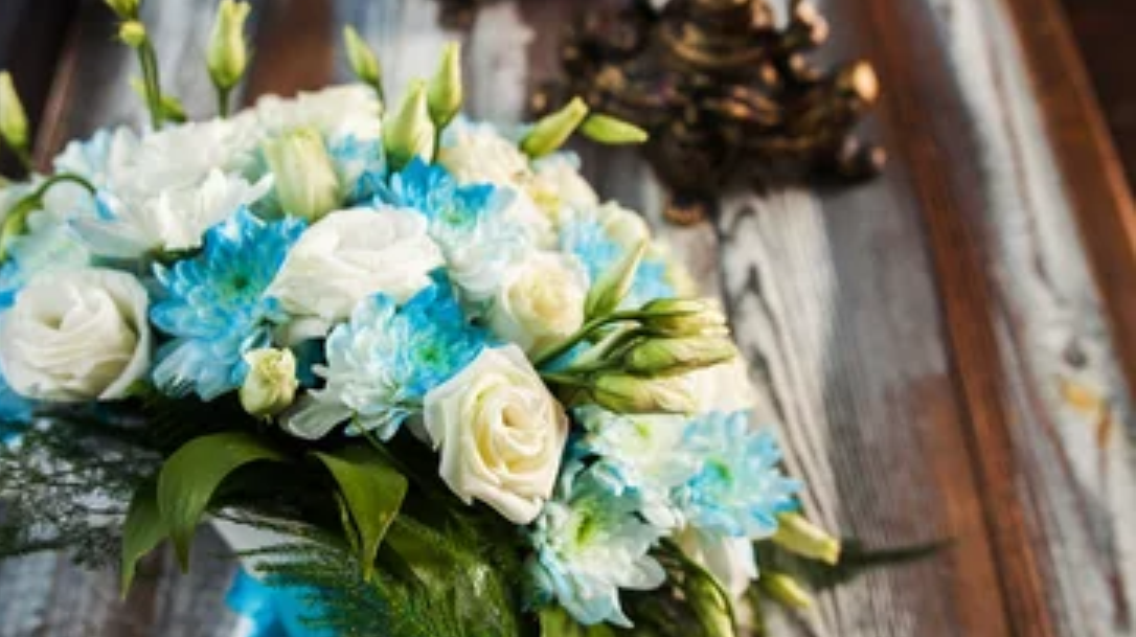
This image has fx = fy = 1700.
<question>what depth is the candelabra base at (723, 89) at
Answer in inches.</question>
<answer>Depth: 30.6 in.</answer>
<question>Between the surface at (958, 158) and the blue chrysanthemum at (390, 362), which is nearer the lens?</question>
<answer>Going with the blue chrysanthemum at (390, 362).</answer>
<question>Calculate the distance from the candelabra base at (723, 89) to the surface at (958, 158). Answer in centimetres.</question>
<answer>I get 12.3 cm.</answer>
